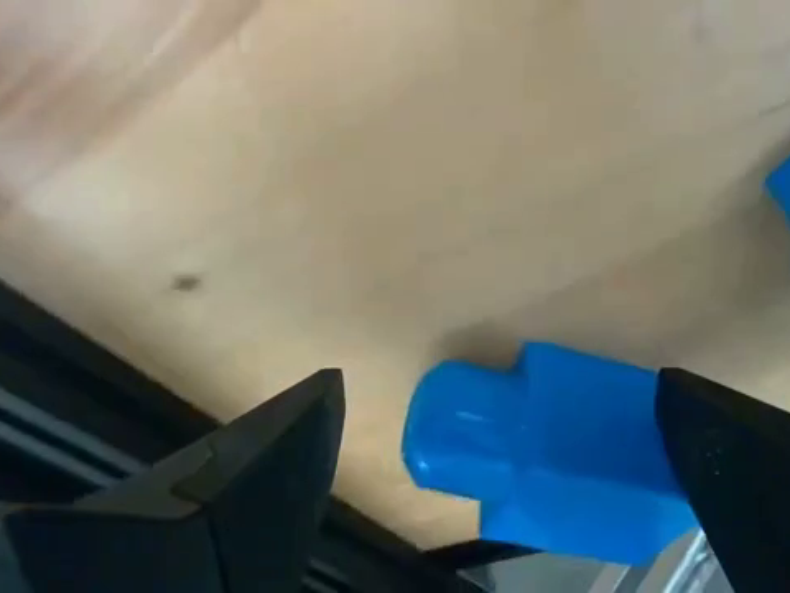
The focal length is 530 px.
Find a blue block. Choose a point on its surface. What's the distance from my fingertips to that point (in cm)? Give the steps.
Where the fingertips would meet: at (496, 394), depth: about 11.0 cm
Blue block: at (532, 438), depth: about 10.0 cm
Ahead = object depth - fingertip depth = 10.0 - 11.0 = -1.0 cm
Right of the fingertips: about 0.6 cm
Down from the fingertips: about 0.7 cm
Total distance = sqrt(ahead^2 + right^2 + down^2) = sqrt((-1.0)^2 + 0.6^2 + 0.7^2) = 1.4 cm
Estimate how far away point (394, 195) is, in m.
0.09
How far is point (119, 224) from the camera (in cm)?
10.1
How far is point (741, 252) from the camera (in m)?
0.10
